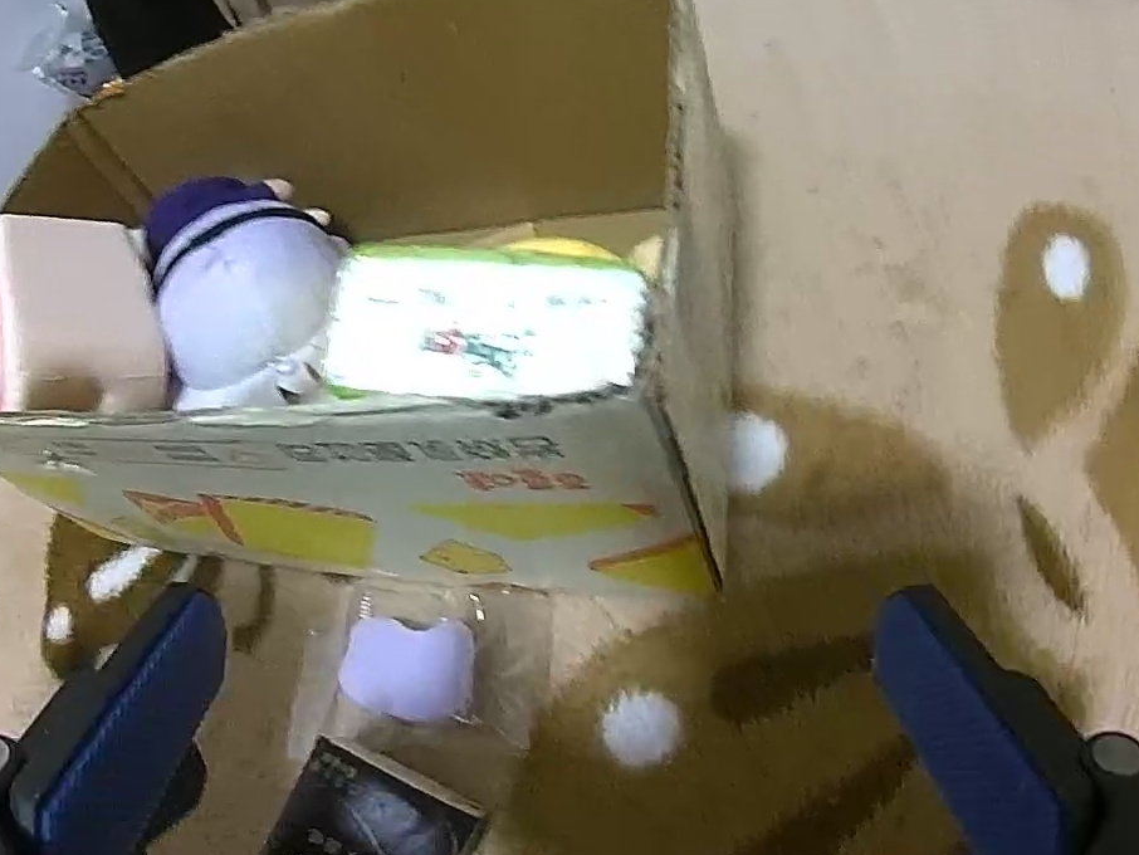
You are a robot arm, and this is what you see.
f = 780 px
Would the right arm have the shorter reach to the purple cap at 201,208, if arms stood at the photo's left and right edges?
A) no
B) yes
A) no
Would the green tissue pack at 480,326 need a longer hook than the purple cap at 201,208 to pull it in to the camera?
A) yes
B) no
B) no
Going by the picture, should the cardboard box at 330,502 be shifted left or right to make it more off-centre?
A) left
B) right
A) left
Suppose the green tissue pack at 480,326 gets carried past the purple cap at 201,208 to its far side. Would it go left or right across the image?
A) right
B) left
B) left
